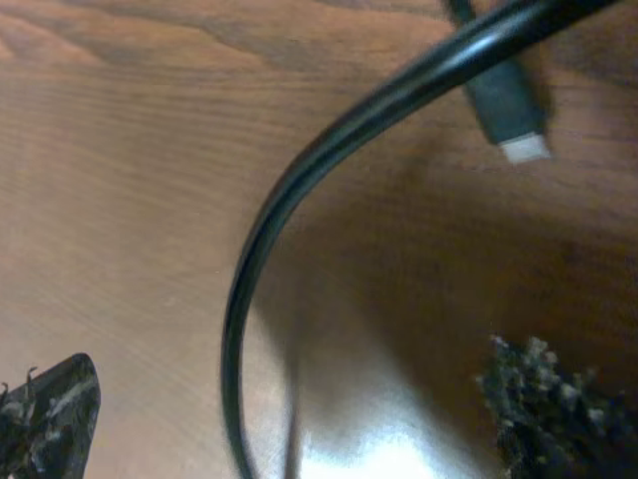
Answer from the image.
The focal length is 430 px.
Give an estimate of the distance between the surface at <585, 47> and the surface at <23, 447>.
0.143 m
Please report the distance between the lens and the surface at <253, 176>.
0.138 m
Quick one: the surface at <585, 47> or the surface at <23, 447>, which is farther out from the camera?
The surface at <585, 47>
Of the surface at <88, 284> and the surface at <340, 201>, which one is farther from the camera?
The surface at <88, 284>
